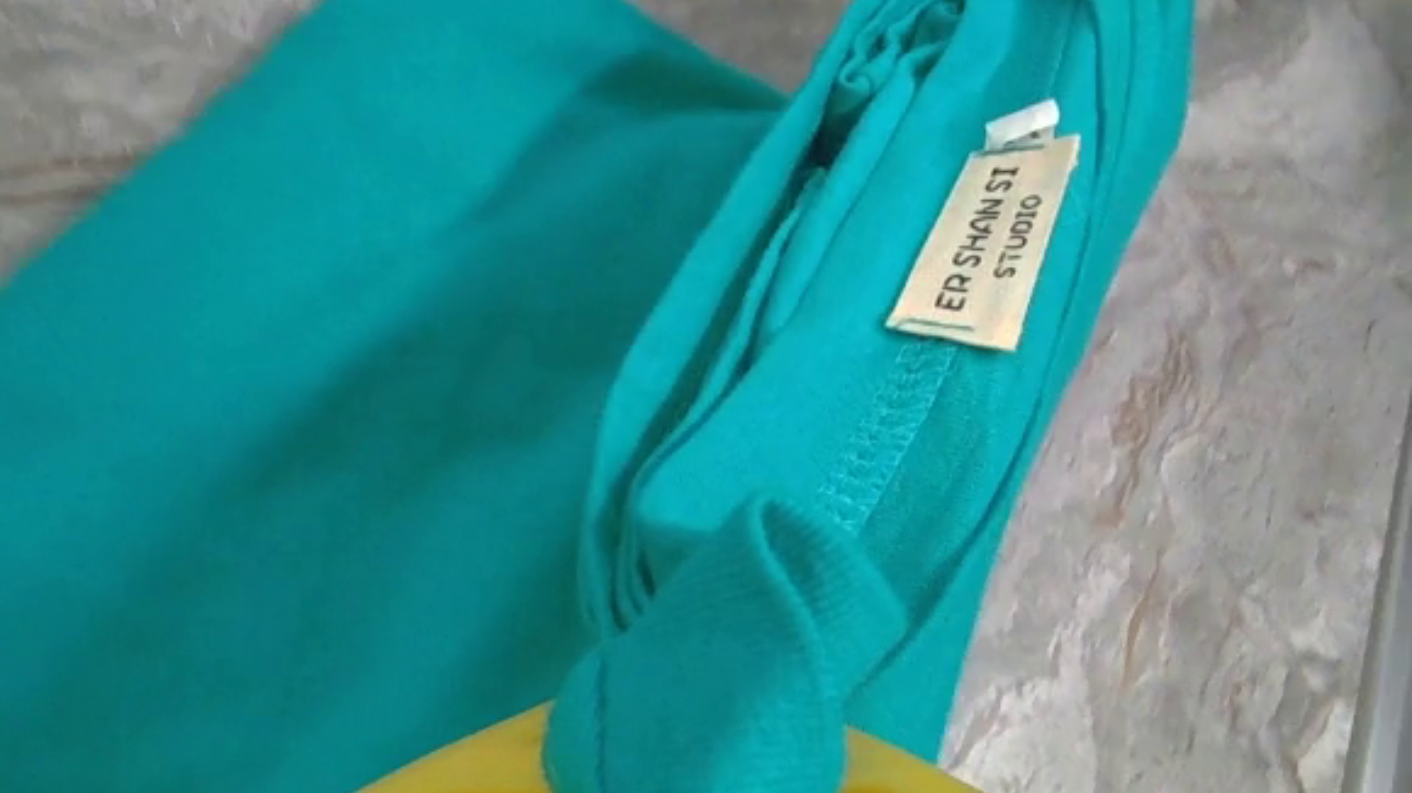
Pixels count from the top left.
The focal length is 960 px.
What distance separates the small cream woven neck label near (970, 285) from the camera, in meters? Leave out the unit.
0.13
